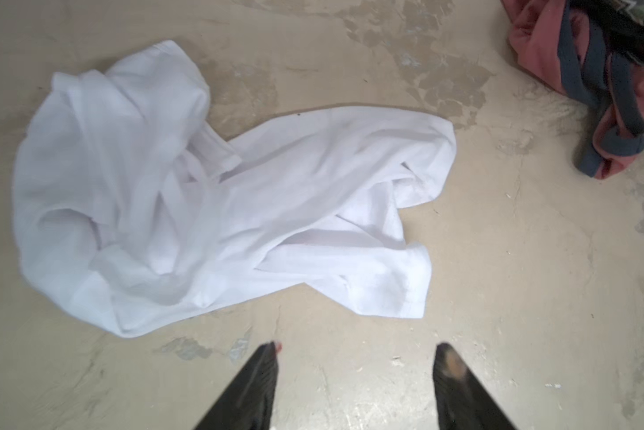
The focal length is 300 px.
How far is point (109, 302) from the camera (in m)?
0.214
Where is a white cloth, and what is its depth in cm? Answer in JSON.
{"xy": [169, 222], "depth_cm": 22.4}
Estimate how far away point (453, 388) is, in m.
0.077
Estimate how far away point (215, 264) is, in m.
0.231
